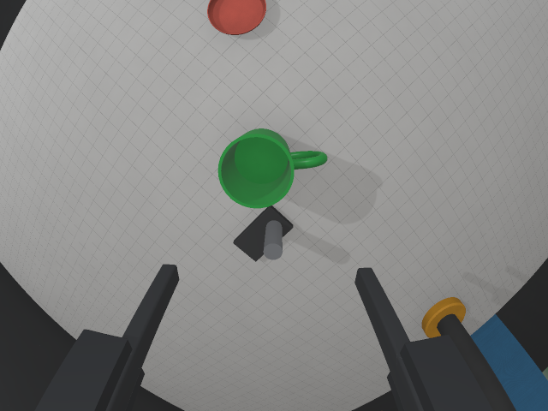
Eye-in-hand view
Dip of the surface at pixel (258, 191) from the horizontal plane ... 90 degrees
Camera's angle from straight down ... 20 degrees
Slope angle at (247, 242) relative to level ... 0 degrees
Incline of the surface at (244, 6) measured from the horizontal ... 0 degrees
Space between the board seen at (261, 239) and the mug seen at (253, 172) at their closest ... 25 millimetres
